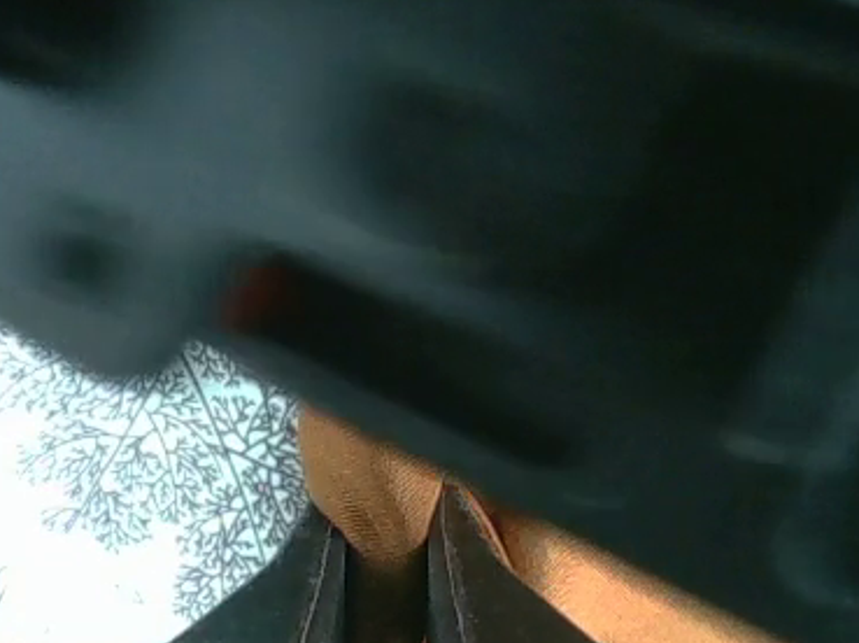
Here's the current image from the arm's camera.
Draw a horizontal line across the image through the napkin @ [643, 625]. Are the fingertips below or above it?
above
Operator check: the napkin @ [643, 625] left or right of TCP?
right
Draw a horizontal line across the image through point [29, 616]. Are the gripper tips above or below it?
above
